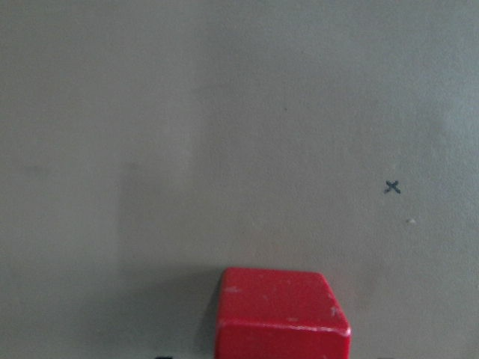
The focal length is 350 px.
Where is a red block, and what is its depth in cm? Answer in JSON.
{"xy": [278, 314], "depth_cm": 13.1}
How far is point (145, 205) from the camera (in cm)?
17.1
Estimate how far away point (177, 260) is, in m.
0.174
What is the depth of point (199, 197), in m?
0.170
